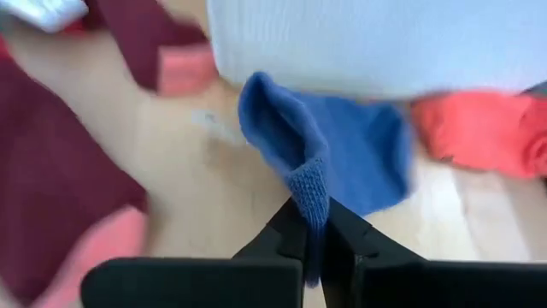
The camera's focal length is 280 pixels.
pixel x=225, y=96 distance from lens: 20.0 centimetres.
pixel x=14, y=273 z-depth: 12.5 centimetres.
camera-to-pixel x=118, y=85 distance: 18.6 centimetres.
